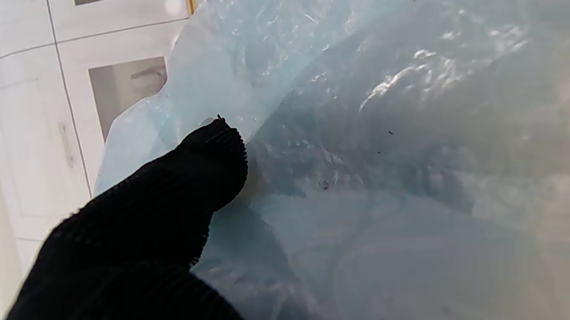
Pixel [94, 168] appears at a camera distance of 50 cm.
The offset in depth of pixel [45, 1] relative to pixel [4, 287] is -13 cm.
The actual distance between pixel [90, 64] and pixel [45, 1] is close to 12 cm.
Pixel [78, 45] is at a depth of 46 cm.
